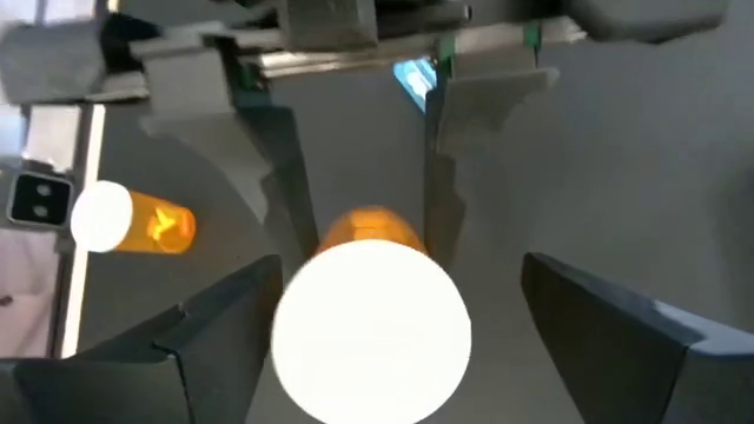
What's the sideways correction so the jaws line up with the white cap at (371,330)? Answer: left by 1.1 cm
